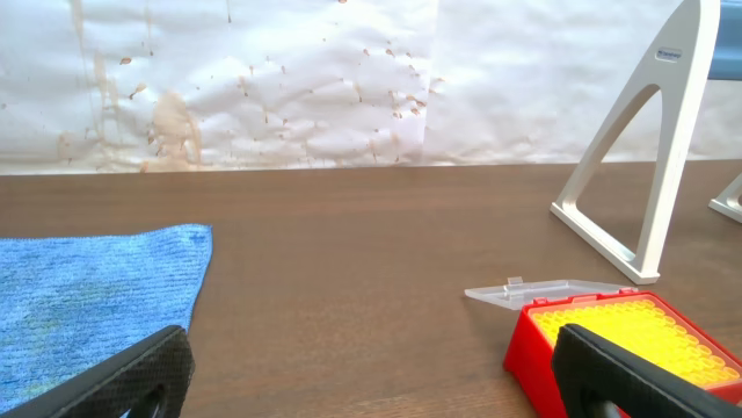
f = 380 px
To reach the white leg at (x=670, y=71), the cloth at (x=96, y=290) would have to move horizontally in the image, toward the right.
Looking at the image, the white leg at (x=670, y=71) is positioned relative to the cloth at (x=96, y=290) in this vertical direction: up.
